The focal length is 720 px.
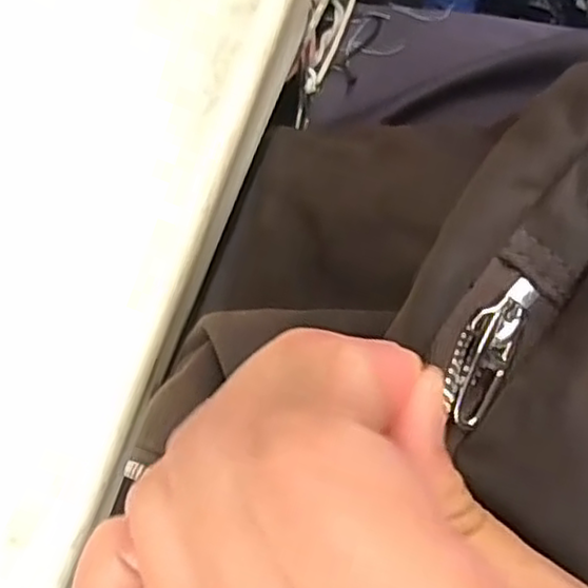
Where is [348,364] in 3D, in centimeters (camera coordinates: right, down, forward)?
(0.9, 1.1, 11.7)

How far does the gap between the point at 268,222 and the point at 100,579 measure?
165mm

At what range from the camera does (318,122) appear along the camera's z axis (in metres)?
0.372

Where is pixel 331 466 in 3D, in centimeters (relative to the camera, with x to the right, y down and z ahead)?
(0.5, 2.3, 10.2)

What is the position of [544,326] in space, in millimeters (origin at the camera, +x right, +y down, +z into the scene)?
(55, 7, 161)

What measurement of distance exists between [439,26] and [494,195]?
0.889 feet

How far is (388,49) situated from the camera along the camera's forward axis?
1.253 ft

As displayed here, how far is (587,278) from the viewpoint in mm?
156

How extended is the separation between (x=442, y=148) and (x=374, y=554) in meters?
0.184

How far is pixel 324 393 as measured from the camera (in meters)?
0.109

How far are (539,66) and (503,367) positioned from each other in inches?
9.78

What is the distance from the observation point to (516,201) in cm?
16.0

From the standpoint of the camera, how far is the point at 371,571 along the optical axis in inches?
4.00

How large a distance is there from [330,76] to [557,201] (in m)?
0.241

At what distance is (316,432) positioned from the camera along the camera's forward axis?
0.340ft

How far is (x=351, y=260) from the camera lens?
9.46 inches

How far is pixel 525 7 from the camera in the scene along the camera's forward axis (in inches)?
29.59
